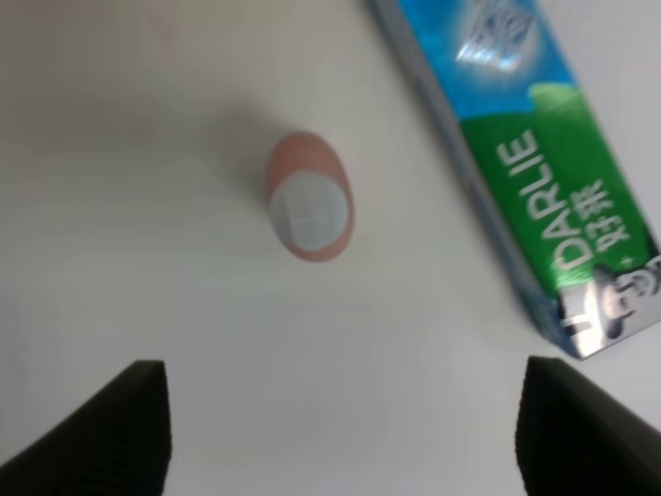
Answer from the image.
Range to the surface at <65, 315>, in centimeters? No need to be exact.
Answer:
33
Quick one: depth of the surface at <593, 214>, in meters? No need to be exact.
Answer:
0.29
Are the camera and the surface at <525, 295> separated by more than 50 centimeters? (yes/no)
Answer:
no
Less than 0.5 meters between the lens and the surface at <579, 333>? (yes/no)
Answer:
yes
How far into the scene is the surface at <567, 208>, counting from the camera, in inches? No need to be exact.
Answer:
11
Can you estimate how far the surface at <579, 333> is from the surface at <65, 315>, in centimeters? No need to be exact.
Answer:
25
